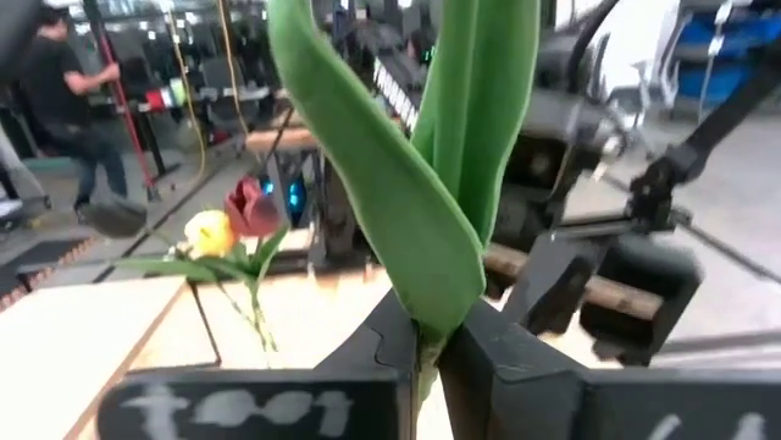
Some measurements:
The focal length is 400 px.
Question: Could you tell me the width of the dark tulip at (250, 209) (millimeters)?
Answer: 33

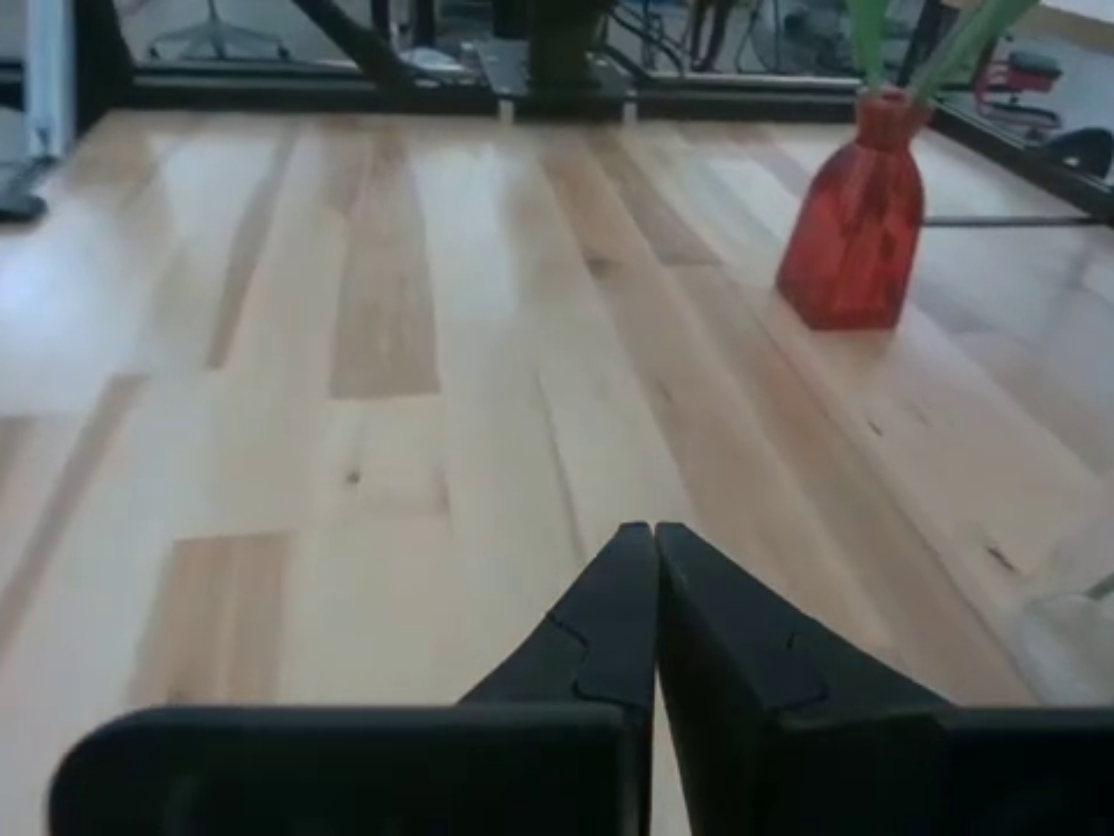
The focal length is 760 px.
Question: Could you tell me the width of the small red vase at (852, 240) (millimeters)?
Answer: 56

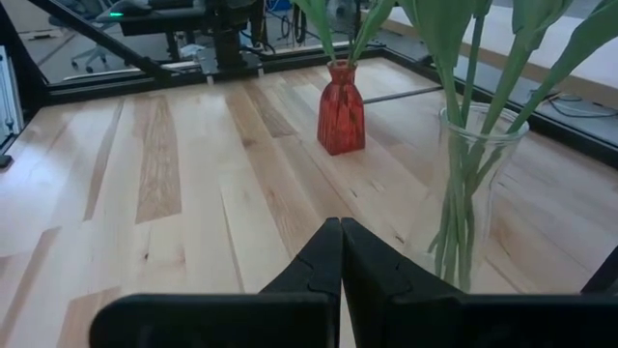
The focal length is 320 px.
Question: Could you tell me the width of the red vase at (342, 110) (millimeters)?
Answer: 55

